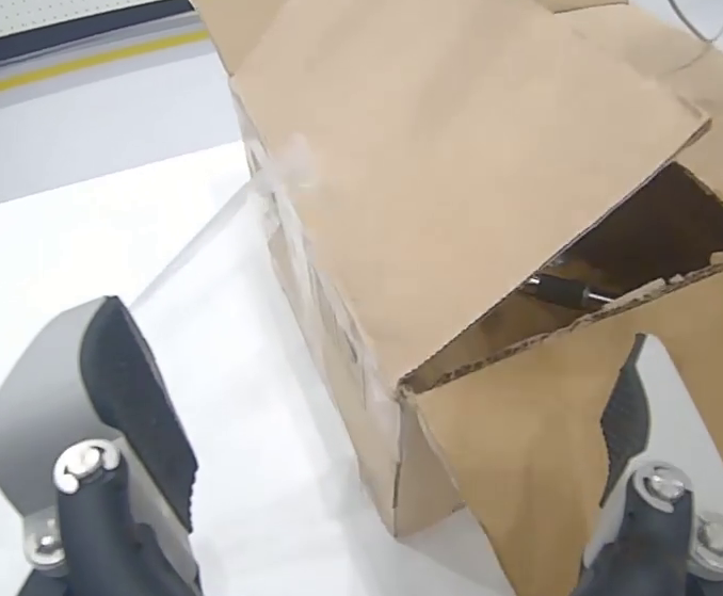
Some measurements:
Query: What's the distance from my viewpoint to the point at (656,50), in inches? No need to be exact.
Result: 13
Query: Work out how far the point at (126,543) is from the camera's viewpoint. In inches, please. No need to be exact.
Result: 3
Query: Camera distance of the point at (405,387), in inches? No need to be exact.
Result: 7
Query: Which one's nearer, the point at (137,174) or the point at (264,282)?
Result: point at (264,282)
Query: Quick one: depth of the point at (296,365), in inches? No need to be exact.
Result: 14
